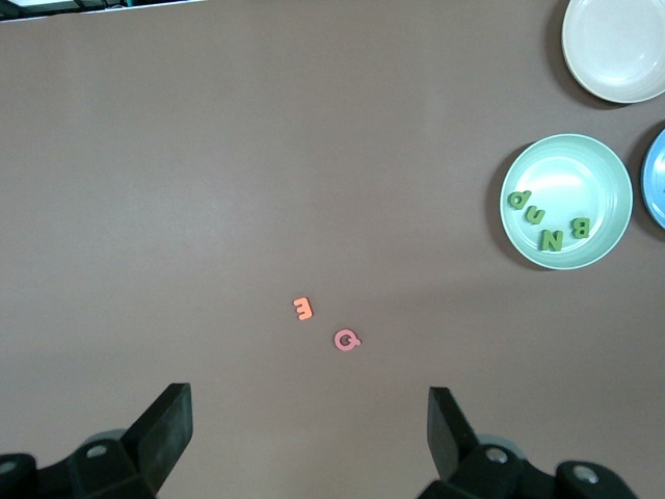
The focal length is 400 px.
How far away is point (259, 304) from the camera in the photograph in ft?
2.01

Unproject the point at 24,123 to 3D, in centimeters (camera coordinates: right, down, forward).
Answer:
(-45.6, -19.2, 58.5)

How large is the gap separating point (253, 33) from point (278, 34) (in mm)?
38

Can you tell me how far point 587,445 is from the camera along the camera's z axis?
0.64 meters

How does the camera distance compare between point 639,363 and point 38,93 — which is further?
point 639,363

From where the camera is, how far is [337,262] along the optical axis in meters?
0.61

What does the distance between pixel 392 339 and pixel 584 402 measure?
32.8cm

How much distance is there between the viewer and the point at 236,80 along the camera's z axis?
1.927 ft

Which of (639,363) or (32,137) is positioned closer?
(32,137)

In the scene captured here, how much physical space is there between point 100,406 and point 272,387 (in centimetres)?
27.0

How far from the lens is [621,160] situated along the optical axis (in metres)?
0.61

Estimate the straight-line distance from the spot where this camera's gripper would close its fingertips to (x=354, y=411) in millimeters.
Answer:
503

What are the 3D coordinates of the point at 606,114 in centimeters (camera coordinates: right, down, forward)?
(40.9, -21.0, 60.4)

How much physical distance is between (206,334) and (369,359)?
0.833 ft

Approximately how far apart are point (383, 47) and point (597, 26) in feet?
1.04

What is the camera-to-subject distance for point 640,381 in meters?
0.64

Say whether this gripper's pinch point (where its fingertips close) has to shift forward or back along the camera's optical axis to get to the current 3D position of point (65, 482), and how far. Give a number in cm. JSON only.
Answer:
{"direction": "back", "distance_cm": 6.6}

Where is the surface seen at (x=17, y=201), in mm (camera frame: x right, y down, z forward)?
(-474, -79, 594)

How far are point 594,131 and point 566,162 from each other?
6.6cm

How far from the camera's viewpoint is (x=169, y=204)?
599mm

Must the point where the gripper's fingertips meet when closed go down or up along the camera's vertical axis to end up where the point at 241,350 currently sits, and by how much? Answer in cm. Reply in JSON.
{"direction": "down", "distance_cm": 8.7}

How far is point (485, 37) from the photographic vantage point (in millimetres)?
591

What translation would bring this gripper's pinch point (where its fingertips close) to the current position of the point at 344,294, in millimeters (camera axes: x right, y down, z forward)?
(24, 0, 451)

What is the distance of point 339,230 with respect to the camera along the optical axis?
1.994 feet
